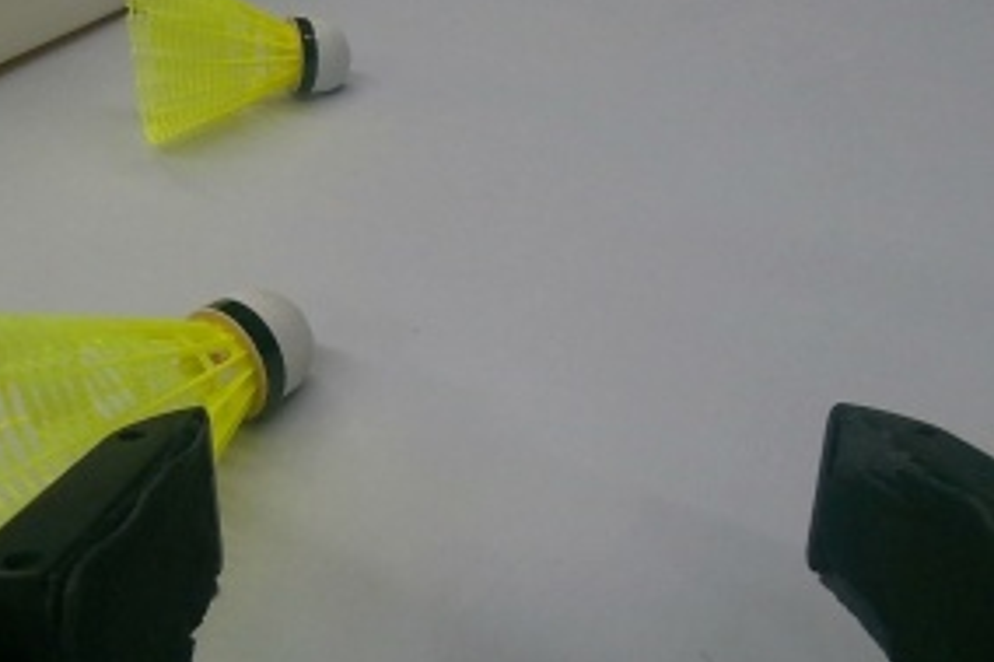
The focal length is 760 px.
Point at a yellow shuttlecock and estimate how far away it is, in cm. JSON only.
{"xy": [222, 54], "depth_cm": 27.5}
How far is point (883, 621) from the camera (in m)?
0.08
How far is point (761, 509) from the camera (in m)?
0.15
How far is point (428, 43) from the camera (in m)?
0.33
